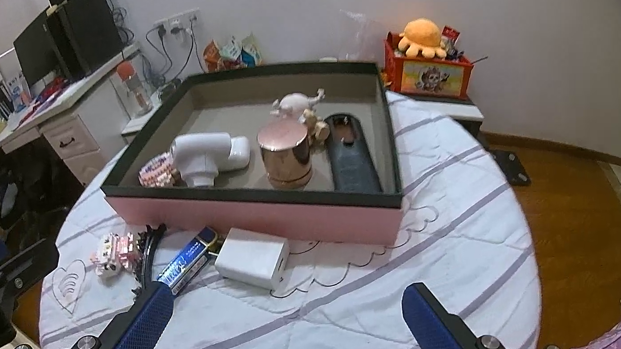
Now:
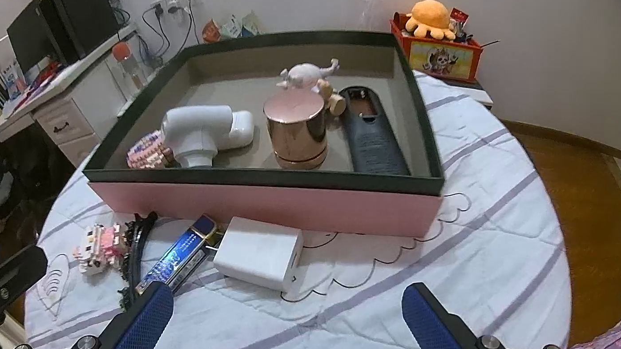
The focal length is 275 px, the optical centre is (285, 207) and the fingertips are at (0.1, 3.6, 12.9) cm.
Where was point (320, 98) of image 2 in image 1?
[304, 127]
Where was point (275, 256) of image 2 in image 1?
[266, 260]
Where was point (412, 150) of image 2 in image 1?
[386, 170]
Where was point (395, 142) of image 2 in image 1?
[371, 163]
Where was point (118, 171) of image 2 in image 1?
[131, 188]
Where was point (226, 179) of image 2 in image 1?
[225, 197]
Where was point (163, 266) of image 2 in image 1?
[171, 269]
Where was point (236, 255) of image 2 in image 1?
[233, 260]
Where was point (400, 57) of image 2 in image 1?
[380, 84]
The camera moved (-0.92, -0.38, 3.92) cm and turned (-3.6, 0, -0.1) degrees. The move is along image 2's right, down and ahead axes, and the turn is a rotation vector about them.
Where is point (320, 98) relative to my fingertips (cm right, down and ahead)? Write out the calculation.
Same point in image 1: (304, 127)
Lens distortion: too large to triangulate
Depth by eye ≈ 19.6 cm
Right of the camera ≈ 2.6 cm
Down from the camera ≈ -8.3 cm
From the fingertips = (right, down, depth) - fingertips = (2.6, -8.3, 19.6) - (0.1, 3.6, 12.9) = (2.5, -11.9, 6.7) cm
Between the fingers? no
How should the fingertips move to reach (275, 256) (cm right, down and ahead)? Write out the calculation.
Same point in image 1: (266, 260)
Lens distortion: small
With the camera's turn undone = (266, 260) rotated by (3.6, 0, 0.1) degrees = (266, 242)
Disparity in y = 242 - 256 = -14 px
Pixels from centre = 242 - 207 = 35 px
Depth = (focal length × move down - pixels from centre × move ahead) / disparity = (275 × (-0.38) - 35 × 3.92) / (-14) = (-104.5 - 137.2) / (-14) = -241.7 / (-14) = 17.3 cm
Right of the camera = (x - centre x) × depth / focal length = (275 - 285) × 17.3 / 275 = -0.6 cm
Down from the camera = (y - centre y) × depth / focal length = (256 - 207) × 17.3 / 275 = 3.1 cm
From the fingertips = (right, down, depth) - fingertips = (-0.6, 3.1, 17.3) - (0.1, 3.6, 12.9) = (-0.7, -0.5, 4.4) cm
Between the fingers? no
